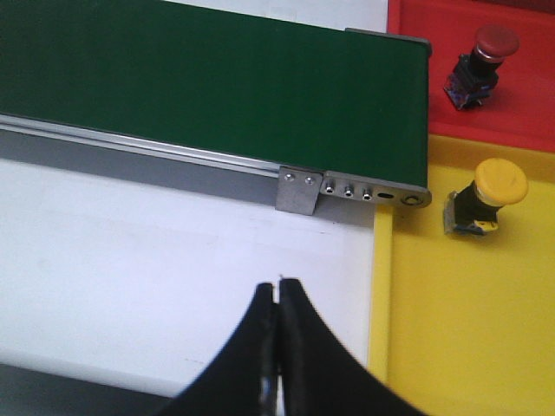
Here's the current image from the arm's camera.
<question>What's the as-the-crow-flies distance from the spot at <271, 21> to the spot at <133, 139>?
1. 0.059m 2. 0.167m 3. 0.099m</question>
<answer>2</answer>
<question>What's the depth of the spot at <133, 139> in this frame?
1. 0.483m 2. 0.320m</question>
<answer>2</answer>
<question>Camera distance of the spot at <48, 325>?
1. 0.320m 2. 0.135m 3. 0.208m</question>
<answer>1</answer>
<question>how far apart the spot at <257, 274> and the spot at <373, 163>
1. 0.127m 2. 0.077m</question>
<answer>1</answer>
